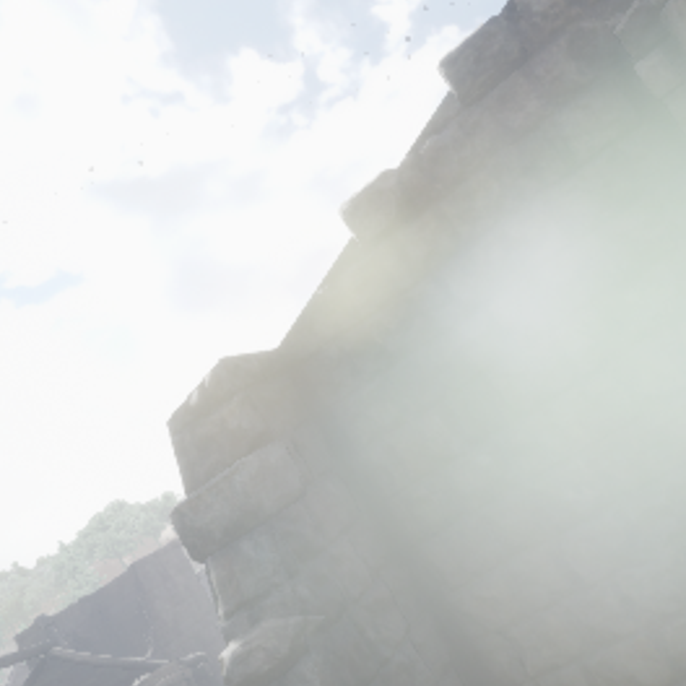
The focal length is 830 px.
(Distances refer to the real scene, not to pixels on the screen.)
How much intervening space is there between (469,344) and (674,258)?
181cm

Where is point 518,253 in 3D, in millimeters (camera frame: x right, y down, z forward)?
(1456, -750, 6593)

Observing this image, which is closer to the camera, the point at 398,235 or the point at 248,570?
the point at 248,570

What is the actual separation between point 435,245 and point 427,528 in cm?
247

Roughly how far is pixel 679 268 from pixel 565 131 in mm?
1386

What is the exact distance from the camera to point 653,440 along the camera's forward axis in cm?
631

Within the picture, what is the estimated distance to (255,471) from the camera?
6569mm

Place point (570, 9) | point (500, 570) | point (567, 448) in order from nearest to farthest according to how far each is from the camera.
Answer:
point (570, 9), point (567, 448), point (500, 570)

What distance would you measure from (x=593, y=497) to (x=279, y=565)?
2509mm

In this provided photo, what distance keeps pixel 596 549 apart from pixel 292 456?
8.52ft

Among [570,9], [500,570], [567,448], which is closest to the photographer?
[570,9]

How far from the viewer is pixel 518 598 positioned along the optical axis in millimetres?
7052

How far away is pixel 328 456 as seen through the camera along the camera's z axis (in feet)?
24.6

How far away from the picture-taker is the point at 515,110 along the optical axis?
6.43 meters

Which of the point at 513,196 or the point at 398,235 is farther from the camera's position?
the point at 398,235

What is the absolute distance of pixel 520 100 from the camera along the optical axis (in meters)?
6.39

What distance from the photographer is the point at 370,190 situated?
703 centimetres

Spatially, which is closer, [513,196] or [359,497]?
[513,196]

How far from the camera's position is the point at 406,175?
6950mm

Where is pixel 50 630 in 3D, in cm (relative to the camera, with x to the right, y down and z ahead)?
(-1320, 1308, 4164)

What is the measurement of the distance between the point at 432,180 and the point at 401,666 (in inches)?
153

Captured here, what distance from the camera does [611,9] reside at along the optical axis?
5.96 m

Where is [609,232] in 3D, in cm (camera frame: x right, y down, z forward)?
(210, -88, 623)
